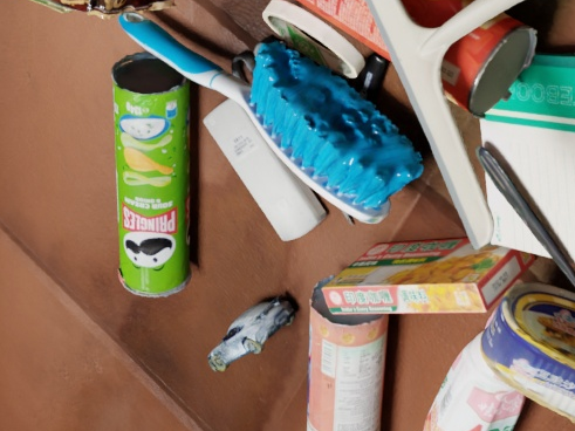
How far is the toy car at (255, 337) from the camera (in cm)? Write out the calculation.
Opposite edges: (212, 370), (287, 295)
True span parallel to the image plane ≈ 10.1 cm
Span in pixels = sqrt((287 - 212)^2 + (370 - 295)^2) = 106 px
Focal length ≈ 1070 px
Distance from the camera = focal length * true span / span in pixels = 1070 * 10.1 / 106 = 102.0 cm
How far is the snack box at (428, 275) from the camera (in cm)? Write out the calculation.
Opposite edges: (327, 279), (520, 278)
True span parallel to the image plane ≈ 15.0 cm
Span in pixels = sqrt((520 - 327)^2 + (279 - 278)^2) = 193 px
Distance from the camera = focal length * true span / span in pixels = 1070 * 15.0 / 193 = 83.2 cm
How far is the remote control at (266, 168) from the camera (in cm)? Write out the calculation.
Opposite edges: (215, 107), (309, 232)
True span parallel to the image plane ≈ 13.6 cm
Span in pixels = sqrt((309 - 215)^2 + (232 - 107)^2) = 156 px
Distance from the camera = focal length * true span / span in pixels = 1070 * 13.6 / 156 = 93.3 cm
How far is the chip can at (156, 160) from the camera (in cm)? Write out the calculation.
Opposite edges: (148, 53), (158, 297)
True span parallel to the image plane ≈ 22.8 cm
Span in pixels = sqrt((158 - 148)^2 + (297 - 53)^2) = 244 px
Distance from the camera = focal length * true span / span in pixels = 1070 * 22.8 / 244 = 100.0 cm
